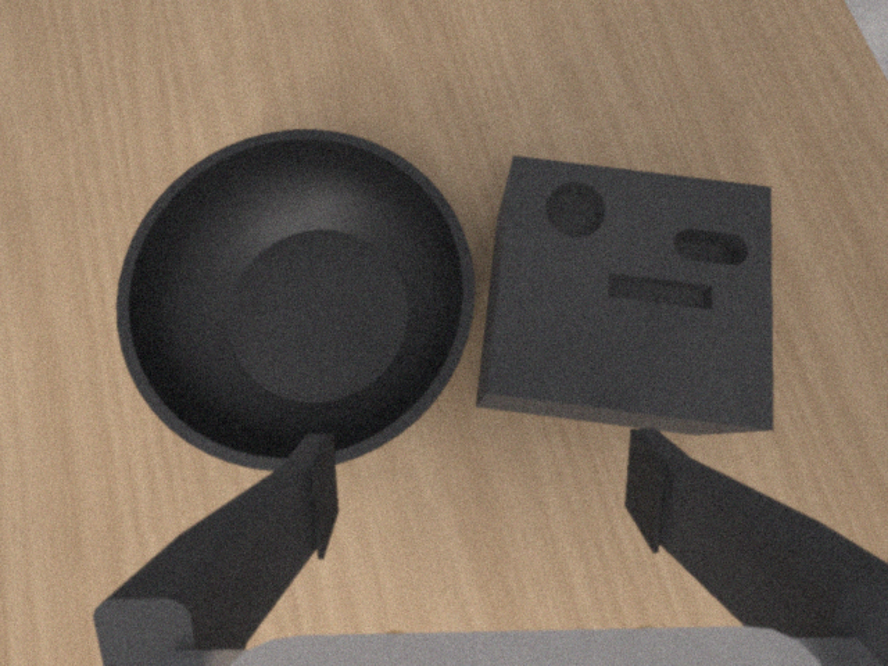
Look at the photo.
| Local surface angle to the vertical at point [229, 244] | 49 degrees |
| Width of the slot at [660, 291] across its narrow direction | 0.9 cm |
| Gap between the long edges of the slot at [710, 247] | 1.2 cm |
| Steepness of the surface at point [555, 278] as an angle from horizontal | 0 degrees |
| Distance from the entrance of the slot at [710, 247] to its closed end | 1.1 cm |
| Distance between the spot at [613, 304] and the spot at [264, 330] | 14.4 cm |
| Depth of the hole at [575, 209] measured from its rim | 1.0 cm |
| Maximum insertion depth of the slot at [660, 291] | 0.6 cm |
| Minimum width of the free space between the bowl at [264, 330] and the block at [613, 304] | 0.7 cm |
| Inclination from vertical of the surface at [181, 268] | 34 degrees |
